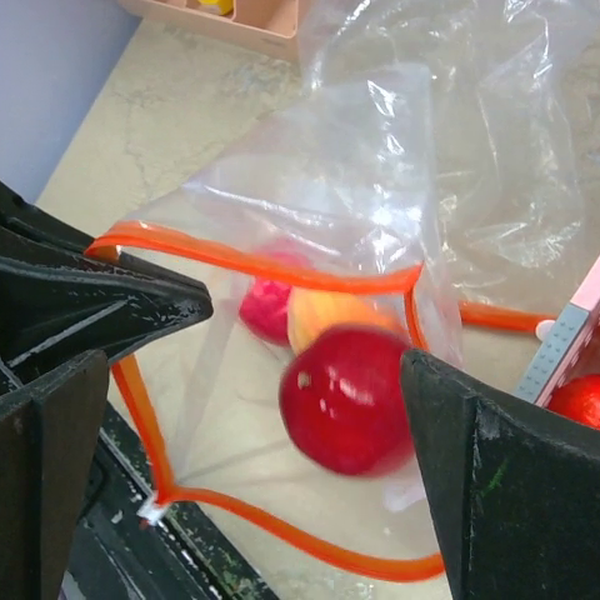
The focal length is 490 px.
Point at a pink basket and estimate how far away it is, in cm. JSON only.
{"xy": [566, 343], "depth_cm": 24.3}
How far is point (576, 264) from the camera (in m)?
0.321
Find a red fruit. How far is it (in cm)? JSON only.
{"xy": [341, 403], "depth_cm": 21.6}
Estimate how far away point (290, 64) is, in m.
0.484
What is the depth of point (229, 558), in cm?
40.0
